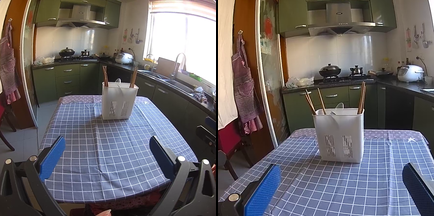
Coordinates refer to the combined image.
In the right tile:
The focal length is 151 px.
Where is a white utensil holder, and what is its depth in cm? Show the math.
Pixel: (339, 134)
Edges: (338, 108), (338, 161)
Size in pixels = 161 − 108 = 53 px
Real size ≈ 16.3 cm
Depth = focal length × real size / size in pixels = 151 × 16.3 / 53 = 46.4 cm
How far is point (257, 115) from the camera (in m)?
1.34
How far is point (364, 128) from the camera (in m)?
2.19
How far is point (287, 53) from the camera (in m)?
2.13
